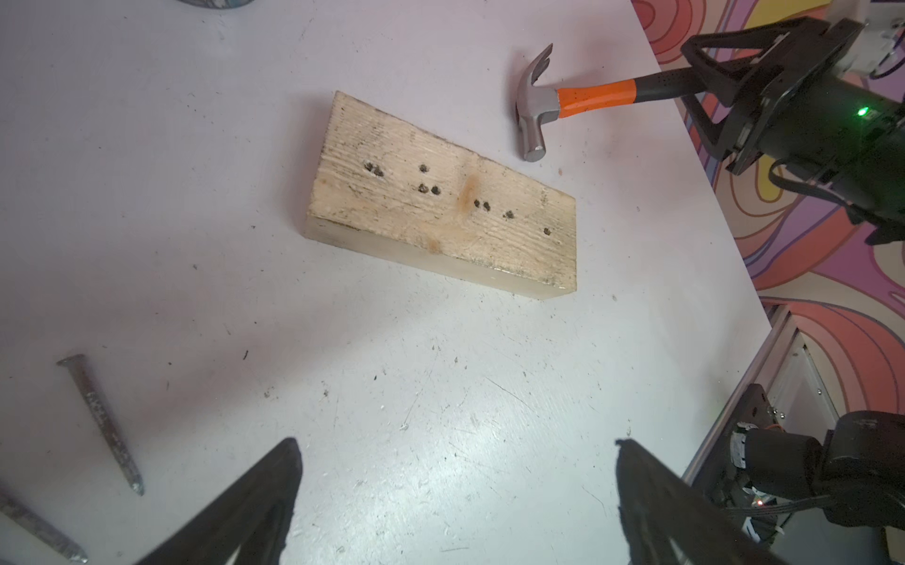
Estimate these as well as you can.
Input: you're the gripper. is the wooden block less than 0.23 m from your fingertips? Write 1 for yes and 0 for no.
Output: 1
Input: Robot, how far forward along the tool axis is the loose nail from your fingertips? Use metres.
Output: about 0.040 m
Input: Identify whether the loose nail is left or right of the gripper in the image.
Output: left
